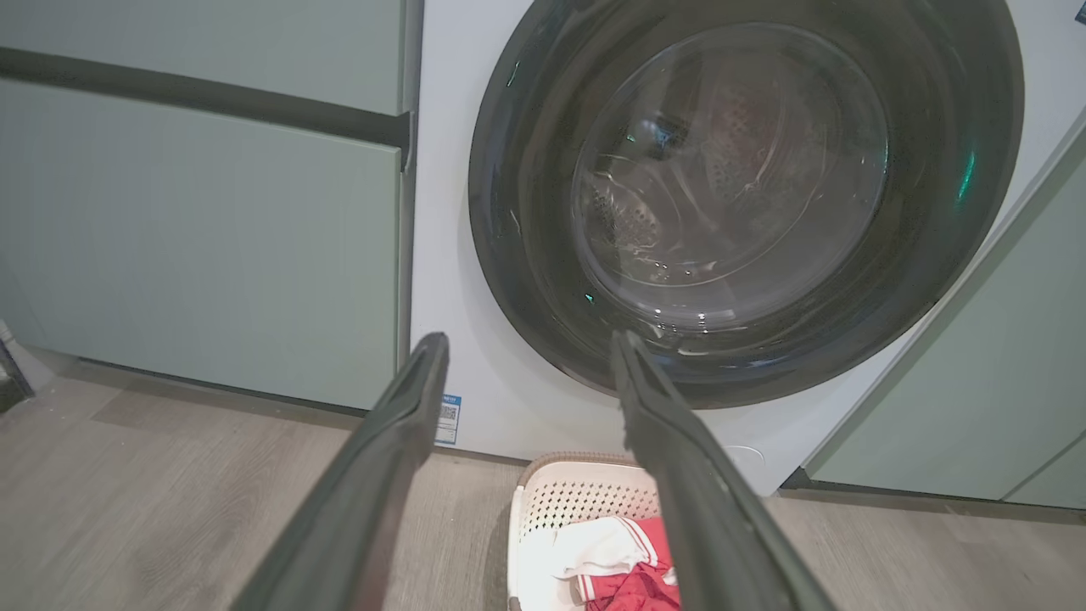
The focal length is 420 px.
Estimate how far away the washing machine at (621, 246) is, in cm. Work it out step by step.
Actual size ≈ 56.5 cm
Edge pixels: (413, 246), (986, 246)
Size in pixels = 986 − 413 = 573 px
Distance from the camera = focal length × actual size / size in pixels = 420 × 56.5 / 573 = 41.4 cm
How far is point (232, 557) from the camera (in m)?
0.512
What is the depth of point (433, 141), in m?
0.397
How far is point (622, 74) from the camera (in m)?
0.364
